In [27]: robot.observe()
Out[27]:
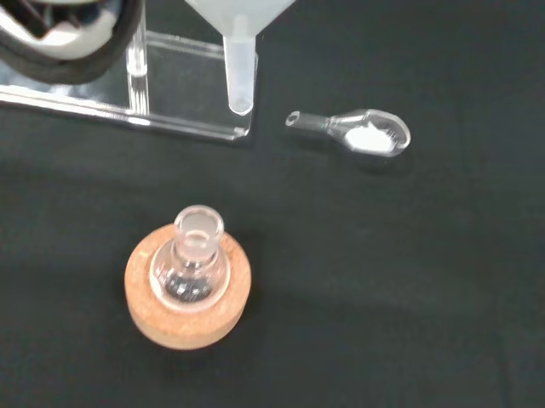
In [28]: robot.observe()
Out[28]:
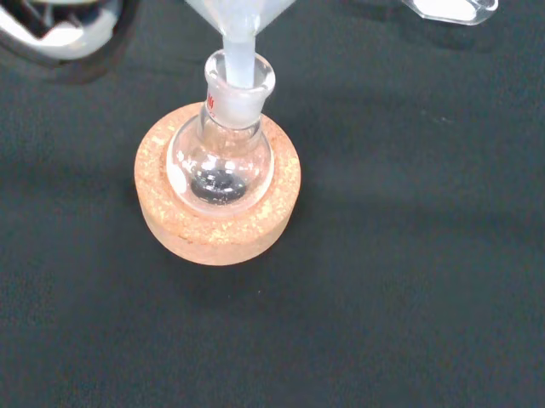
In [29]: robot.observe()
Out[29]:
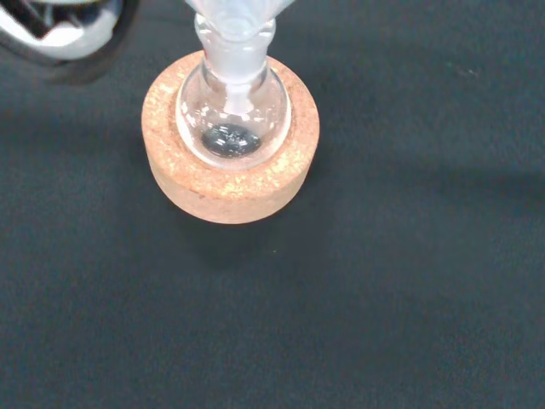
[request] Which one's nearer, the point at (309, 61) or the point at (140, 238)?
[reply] point at (140, 238)
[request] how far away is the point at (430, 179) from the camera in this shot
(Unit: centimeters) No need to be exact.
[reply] 26
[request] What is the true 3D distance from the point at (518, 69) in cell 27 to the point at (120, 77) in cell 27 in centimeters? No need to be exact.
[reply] 39
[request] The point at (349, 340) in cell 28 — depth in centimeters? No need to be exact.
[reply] 25
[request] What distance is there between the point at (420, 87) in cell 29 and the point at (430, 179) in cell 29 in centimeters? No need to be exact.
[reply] 6
